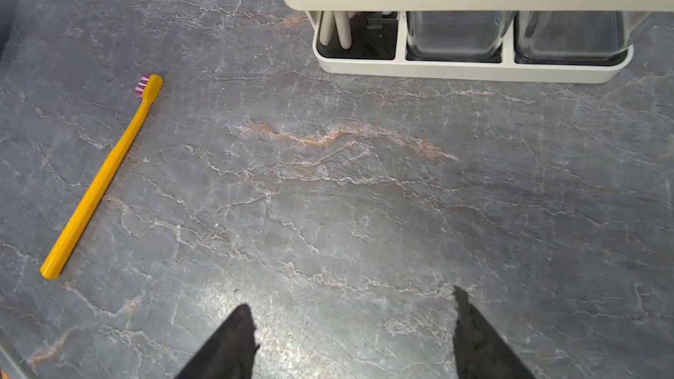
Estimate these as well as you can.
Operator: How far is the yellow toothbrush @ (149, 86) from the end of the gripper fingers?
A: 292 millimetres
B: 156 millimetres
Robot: A
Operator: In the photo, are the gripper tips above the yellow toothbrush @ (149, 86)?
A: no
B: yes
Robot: A
